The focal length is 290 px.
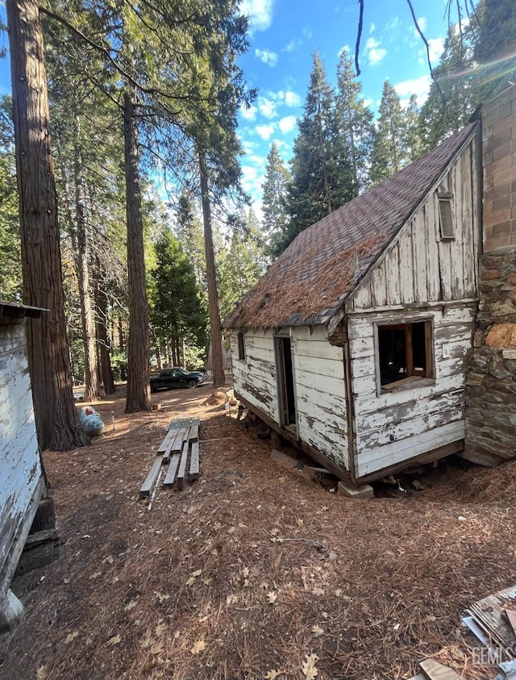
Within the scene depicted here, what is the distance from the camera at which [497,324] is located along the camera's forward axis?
17.2 feet

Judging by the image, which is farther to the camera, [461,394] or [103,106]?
[103,106]

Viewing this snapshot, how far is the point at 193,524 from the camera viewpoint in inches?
143

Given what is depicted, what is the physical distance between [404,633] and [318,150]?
832 inches

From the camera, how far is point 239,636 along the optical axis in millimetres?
2264

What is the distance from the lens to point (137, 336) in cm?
983

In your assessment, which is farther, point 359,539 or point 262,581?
point 359,539

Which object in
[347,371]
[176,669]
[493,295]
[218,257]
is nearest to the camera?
[176,669]

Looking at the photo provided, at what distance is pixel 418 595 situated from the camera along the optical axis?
2.46 m

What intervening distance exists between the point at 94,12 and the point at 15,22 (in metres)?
2.10

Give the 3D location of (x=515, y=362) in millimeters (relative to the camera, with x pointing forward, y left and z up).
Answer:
(4887, -4392, -385)

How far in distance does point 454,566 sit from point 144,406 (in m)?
9.31

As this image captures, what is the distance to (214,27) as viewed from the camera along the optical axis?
7152 mm

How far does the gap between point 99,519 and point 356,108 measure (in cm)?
2681

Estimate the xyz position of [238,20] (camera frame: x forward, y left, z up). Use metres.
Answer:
(7.30, 0.50, 8.13)

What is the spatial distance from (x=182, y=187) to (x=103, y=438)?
30.1ft

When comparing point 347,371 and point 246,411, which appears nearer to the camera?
point 347,371

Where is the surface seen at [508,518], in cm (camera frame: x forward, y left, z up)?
(349, -305, -217)

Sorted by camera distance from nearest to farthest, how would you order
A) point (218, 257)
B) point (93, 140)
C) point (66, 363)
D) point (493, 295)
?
point (493, 295), point (66, 363), point (93, 140), point (218, 257)

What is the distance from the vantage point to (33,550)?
10.7 feet

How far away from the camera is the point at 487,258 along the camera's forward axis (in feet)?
17.8

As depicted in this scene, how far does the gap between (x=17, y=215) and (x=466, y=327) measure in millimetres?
16128

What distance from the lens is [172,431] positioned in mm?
7352
